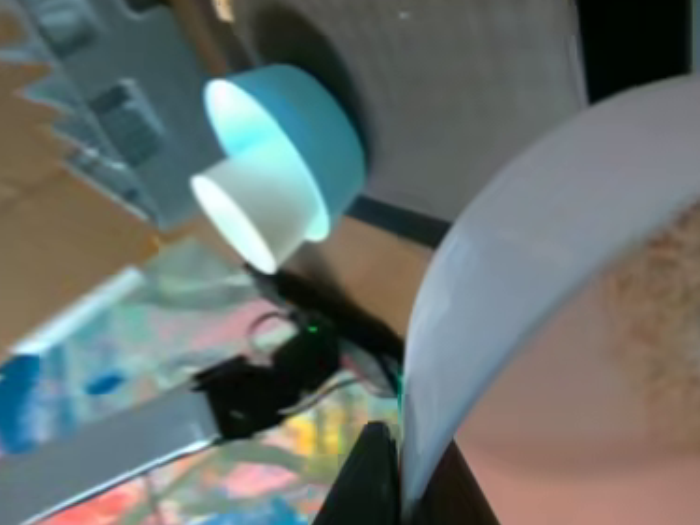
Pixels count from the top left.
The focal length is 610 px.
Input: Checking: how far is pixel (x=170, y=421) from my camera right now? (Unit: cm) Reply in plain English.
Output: The camera is 57.0 centimeters from pixel (x=170, y=421).
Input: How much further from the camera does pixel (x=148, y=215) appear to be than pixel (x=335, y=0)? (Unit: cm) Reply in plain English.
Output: 29.5 centimeters, approximately.
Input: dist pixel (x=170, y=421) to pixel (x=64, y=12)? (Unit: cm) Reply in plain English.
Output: 35.2 centimeters or so.
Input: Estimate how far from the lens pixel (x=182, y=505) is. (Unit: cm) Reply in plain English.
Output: The camera is 131.8 centimeters from pixel (x=182, y=505).
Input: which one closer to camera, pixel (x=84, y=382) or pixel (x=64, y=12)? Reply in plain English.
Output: Pixel (x=64, y=12) is closest.
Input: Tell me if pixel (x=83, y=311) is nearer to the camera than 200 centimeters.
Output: Yes
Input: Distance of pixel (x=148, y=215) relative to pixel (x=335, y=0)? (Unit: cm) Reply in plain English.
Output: 36.0 centimeters or so.
